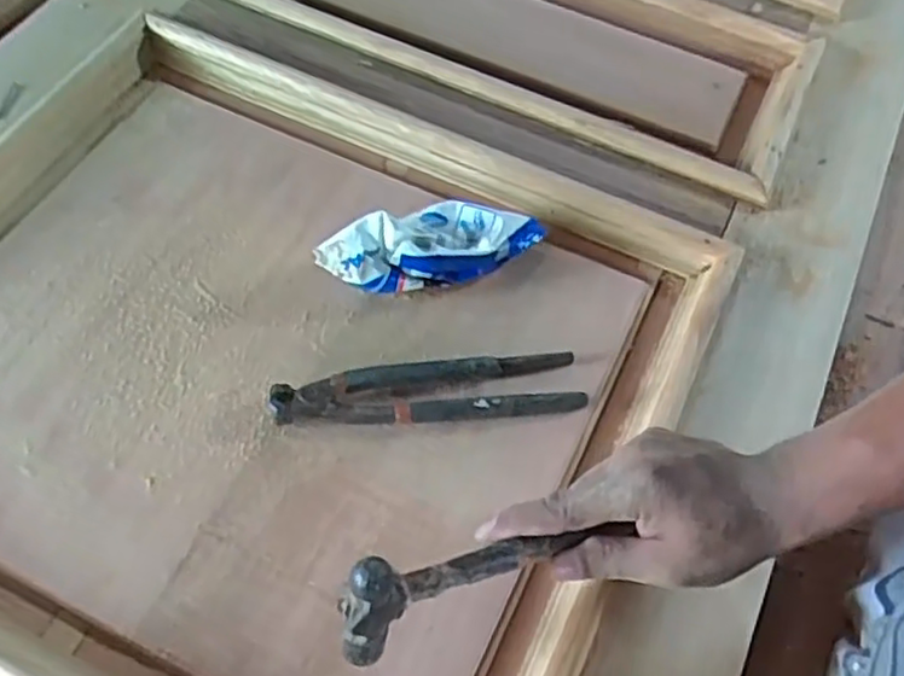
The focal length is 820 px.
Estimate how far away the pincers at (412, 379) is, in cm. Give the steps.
Edges: (273, 415), (583, 393)
True size ≈ 21.7 cm
Size in the image = √((583 - 273)² + (415 - 393)²) = 311 px
Distance from the camera = focal length · true size / size in the image = 820 · 21.7 / 311 = 57.2 cm
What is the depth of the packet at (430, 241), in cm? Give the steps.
Edges: (314, 262), (545, 229)
True size ≈ 17.6 cm
Size in the image = √((545 - 314)² + (262 - 229)²) = 233 px
Distance from the camera = focal length · true size / size in the image = 820 · 17.6 / 233 = 61.9 cm
